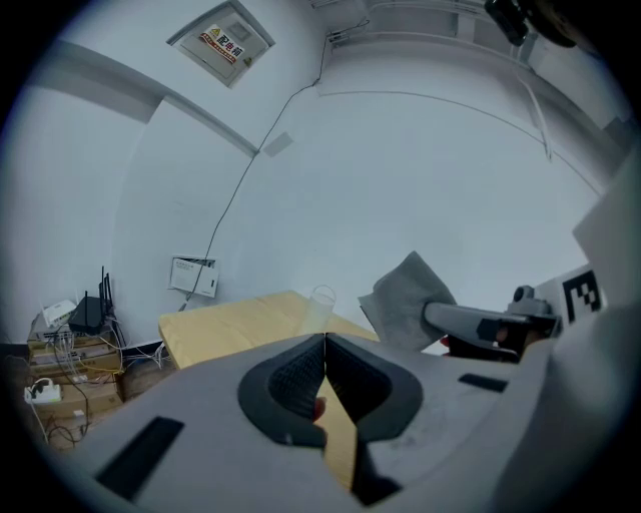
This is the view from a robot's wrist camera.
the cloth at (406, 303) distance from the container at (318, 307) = 0.200m
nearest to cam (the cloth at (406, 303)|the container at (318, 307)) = the cloth
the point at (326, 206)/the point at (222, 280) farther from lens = the point at (222, 280)
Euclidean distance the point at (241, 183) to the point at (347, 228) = 0.771m
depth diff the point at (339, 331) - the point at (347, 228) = -0.153m
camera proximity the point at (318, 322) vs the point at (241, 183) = the point at (318, 322)
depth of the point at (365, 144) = 0.682m
